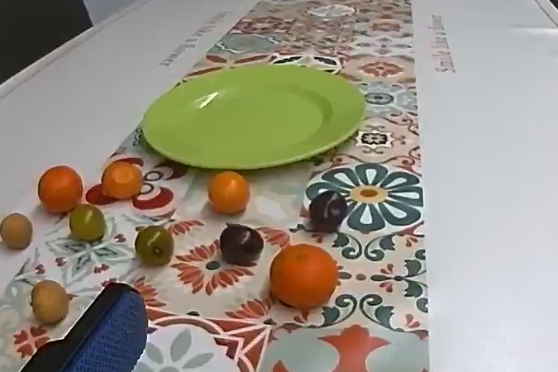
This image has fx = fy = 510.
### The orange tomato seen at (305,273): how wide? (Unit: cm) Just the number.
4.0

### From this vantage point, how far off is the green plate? (Unit: cm) Just the number.
50.5

### Estimate depth: the dark purple fruit seen at (240,243). (Unit: cm) Just the number.
32.0

### Quick one: depth of the orange tomato seen at (305,273)? (Unit: cm) Just the number.
28.5

